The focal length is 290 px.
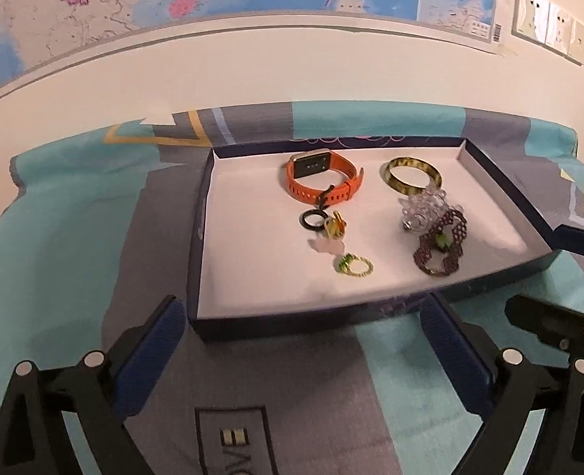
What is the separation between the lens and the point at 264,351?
16.7 centimetres

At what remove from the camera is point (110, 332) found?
165 mm

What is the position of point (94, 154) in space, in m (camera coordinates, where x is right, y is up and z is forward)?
(-0.257, 0.101, 0.304)

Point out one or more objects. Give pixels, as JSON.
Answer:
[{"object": "amber ring", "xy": [336, 228]}, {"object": "clear bead bracelet", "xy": [423, 211]}, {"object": "orange watch", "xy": [323, 180]}, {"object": "tortoiseshell bangle", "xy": [412, 176]}, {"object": "maroon beaded bracelet", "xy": [440, 247]}, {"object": "black ring", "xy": [312, 219]}]

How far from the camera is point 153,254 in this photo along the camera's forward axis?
0.216m

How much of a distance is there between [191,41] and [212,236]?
0.737 ft

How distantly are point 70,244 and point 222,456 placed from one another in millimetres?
227

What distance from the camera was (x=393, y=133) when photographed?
348 mm

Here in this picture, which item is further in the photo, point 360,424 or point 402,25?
point 402,25

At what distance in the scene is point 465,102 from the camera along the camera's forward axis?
1.130ft

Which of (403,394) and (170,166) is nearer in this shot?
(403,394)

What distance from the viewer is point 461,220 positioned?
21.9 centimetres

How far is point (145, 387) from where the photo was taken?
0.243 feet

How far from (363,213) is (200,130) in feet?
0.696

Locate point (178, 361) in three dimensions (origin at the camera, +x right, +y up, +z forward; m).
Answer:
(-0.069, -0.077, 0.158)

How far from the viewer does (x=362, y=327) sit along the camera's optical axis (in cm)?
17.6

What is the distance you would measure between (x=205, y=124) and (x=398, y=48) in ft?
0.840

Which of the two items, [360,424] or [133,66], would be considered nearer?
[360,424]
